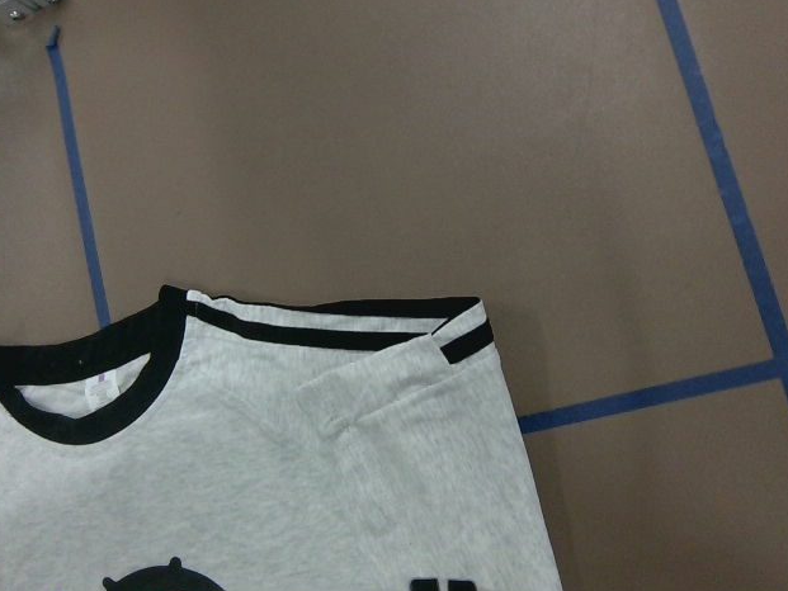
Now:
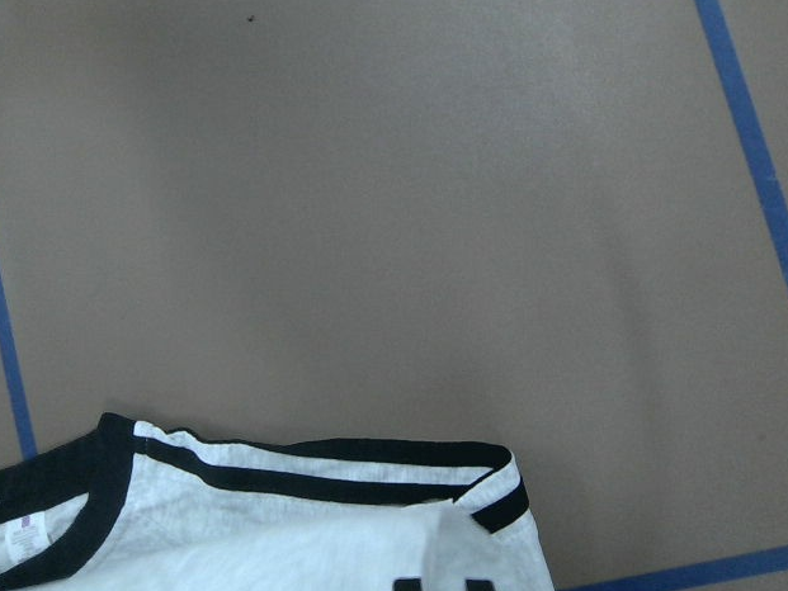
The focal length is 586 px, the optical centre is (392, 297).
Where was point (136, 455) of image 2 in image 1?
[188, 317]
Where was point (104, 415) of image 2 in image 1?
[163, 287]
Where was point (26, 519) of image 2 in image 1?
[101, 376]
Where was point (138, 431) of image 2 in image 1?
[190, 297]
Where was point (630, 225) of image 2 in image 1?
[581, 119]
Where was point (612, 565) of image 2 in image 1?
[564, 393]
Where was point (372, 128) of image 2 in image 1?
[376, 53]
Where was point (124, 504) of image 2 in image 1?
[178, 358]
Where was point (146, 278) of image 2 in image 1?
[197, 180]
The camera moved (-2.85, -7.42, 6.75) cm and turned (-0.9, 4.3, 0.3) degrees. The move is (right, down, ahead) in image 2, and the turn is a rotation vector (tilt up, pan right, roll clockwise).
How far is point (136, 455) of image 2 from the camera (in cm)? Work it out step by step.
Match in image 1: (188, 317)
Lens distortion: small
Without the rotation = (188, 317) rotated by (0.9, -4.3, -0.3) degrees = (137, 309)
Disparity in y = 309 − 455 = -146 px
Pixels from centre = 309 − 297 = 12 px
Depth = (focal length × move down − pixels from centre × move ahead) ÷ disparity = (586 × (-7.42) − 12 × 6.75) ÷ (-146) = (-4348.12 − 81) ÷ (-146) = -4429.12 ÷ (-146) = 30.3 cm
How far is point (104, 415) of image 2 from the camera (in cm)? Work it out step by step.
Match in image 1: (163, 287)
Lens distortion: small
Without the rotation = (163, 287) rotated by (0.9, -4.3, -0.3) degrees = (110, 279)
Disparity in y = 279 − 415 = -136 px
Pixels from centre = 279 − 297 = -18 px
Depth = (focal length × move down − pixels from centre × move ahead) ÷ disparity = (586 × (-7.42) − (-18) × 6.75) ÷ (-136) = (-4348.12 − (-121.5)) ÷ (-136) = -4226.62 ÷ (-136) = 31.1 cm
